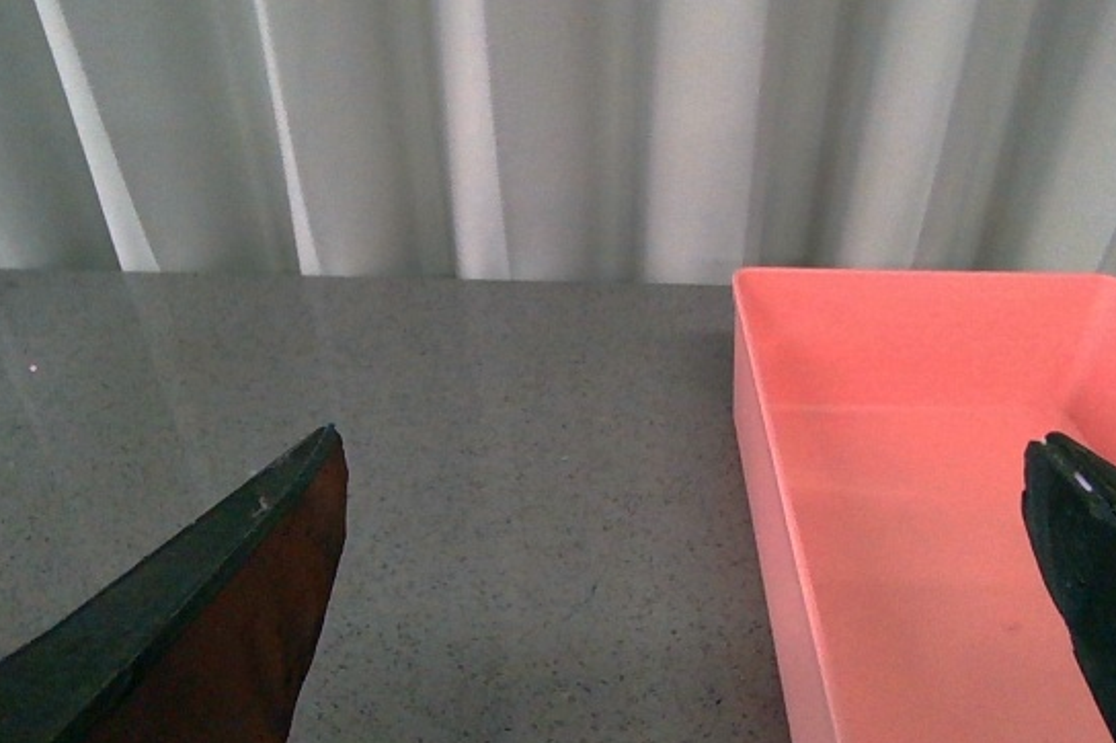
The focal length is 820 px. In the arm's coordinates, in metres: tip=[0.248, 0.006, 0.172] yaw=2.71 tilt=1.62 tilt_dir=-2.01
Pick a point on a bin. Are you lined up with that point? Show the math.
Bin: at (913, 487)
Spot straight below the gripper: below the image
Offset right in the image ≈ 0.177 m
Offset up in the image ≈ 0.302 m
Image right, in the arm's axes = (cos(yaw), sin(yaw)) = (cos(2.71), sin(2.71)) = (-0.908, 0.418)
Image up, in the arm's axes = (-sin(yaw), cos(yaw)) = (-0.418, -0.908)
Move = offset right × image right + offset up × image up = 0.177 × (-0.908, 0.418) + 0.302 × (-0.418, -0.908) = (-0.287, -0.200) m
New position = tip + move = (0.248, 0.006) + (-0.287, -0.200) = (-0.039, -0.194) m
Length of the move = √((-0.287)² + (-0.200)²) = 0.350 m
Lined up (within 0.02 m)? 0.350 ≥ 0.02, so no
